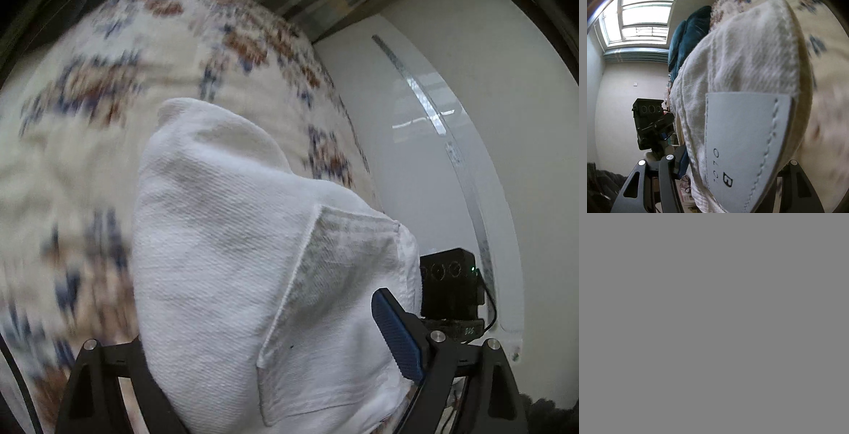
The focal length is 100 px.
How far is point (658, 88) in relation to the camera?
1954 millimetres

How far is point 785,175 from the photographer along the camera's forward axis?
0.172ft

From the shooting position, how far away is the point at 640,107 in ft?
0.617

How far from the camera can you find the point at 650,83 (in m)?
1.885

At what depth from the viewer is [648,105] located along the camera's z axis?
0.662ft

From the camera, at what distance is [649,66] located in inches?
73.75

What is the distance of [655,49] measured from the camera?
1515mm

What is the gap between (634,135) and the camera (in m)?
1.536

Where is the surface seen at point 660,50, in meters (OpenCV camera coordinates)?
(-1.162, -1.232, 1.567)

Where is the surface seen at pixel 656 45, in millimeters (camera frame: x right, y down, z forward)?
(-1280, -1366, 1512)

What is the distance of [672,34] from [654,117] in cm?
190.0

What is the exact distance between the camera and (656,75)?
6.461 ft

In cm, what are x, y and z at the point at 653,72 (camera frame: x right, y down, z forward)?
(-152.2, -93.0, 192.7)
